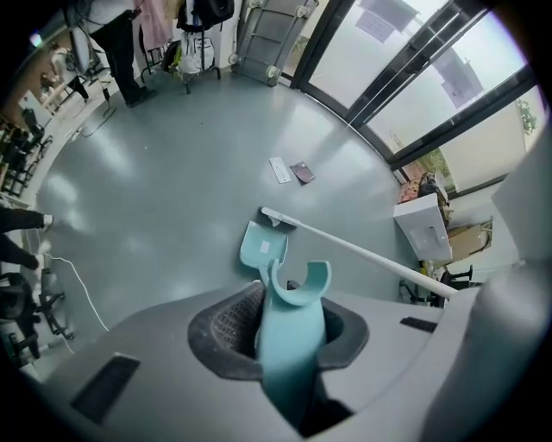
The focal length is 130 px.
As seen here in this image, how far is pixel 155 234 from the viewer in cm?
60.8

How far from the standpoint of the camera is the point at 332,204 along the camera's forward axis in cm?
98.4

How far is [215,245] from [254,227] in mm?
250

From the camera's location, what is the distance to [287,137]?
101.2 cm

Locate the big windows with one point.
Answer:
(405,78)

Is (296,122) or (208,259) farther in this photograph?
(296,122)

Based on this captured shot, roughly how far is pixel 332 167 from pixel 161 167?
135.8 centimetres

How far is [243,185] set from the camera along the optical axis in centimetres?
81.7

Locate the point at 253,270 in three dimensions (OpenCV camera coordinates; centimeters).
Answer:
(-13.6, 29.5, 72.6)

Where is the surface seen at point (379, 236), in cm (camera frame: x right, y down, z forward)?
(100.8, 16.5, 108.2)

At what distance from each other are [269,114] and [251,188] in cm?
82.4

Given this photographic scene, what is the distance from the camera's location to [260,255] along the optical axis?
29.04 inches

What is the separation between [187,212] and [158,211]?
0.20 meters

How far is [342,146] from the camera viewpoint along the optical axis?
1.21 m

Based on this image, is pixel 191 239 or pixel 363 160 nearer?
pixel 191 239

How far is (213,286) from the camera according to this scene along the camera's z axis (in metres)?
0.65

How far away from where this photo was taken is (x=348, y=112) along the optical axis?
1238 mm

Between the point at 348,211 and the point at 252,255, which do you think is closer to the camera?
the point at 252,255
